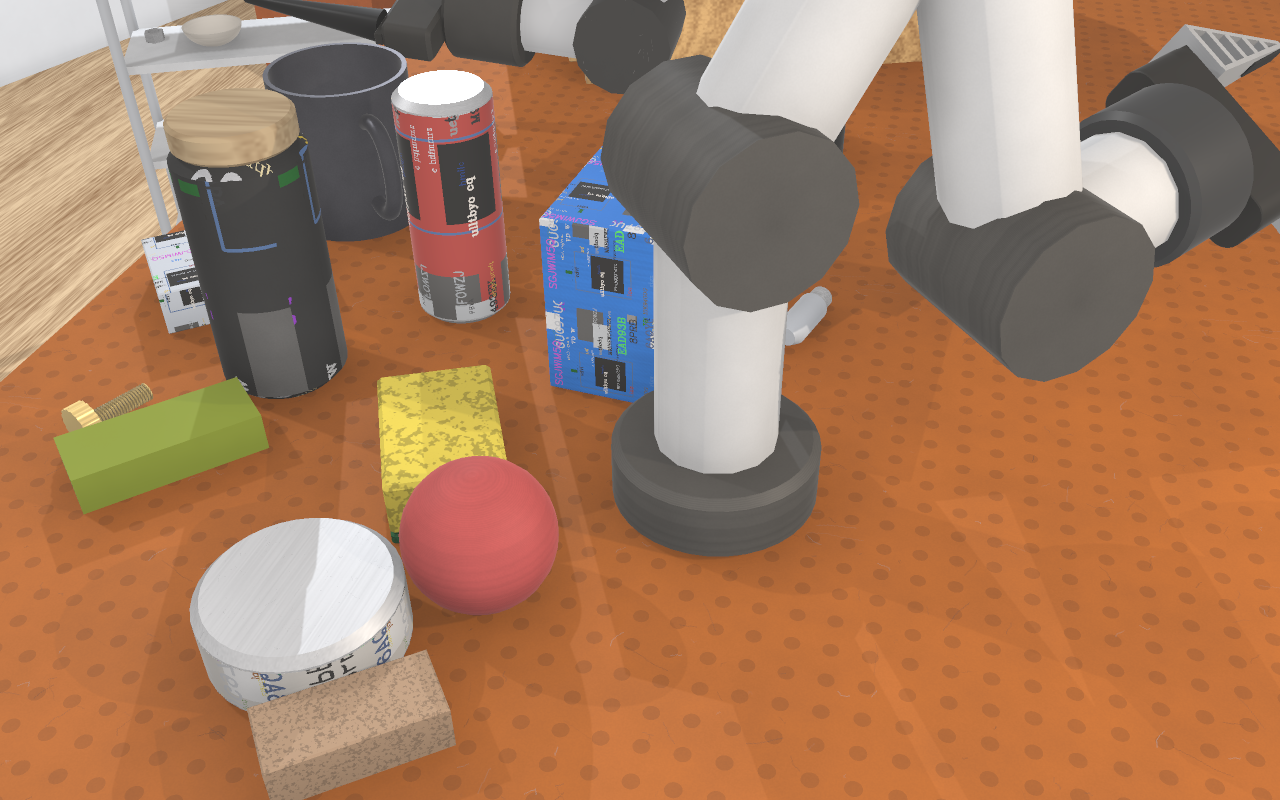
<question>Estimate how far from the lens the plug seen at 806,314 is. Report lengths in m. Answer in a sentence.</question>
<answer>The plug seen at 806,314 sits about 0.675 metres away.</answer>
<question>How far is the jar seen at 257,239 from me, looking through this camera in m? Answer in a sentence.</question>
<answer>The jar seen at 257,239 sits about 0.580 metres away.</answer>
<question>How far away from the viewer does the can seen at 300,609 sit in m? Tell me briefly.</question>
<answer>Around 0.476 metres.</answer>
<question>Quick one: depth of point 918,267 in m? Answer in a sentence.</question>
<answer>Point 918,267 sits about 0.510 metres away.</answer>
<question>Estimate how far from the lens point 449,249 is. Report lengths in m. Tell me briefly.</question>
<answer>Close to 0.665 metres.</answer>
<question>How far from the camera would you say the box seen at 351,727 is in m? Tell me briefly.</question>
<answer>0.446 metres, roughly.</answer>
